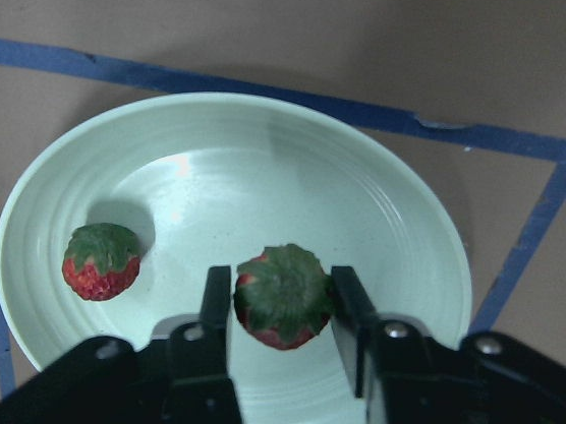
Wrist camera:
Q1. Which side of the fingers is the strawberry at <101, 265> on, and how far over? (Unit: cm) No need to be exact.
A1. For the strawberry at <101, 265>: 7 cm to the left.

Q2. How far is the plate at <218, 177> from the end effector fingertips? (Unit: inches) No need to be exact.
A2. Around 2 in to the plate at <218, 177>.

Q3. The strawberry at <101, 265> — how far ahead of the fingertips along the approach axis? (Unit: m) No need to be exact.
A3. Approximately 0.03 m.

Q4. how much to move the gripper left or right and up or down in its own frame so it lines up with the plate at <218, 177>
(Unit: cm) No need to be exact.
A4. In the gripper frame, pointing the fingers straight at the plate at <218, 177> calls for a shift of 2 cm to the left and 3 cm up.

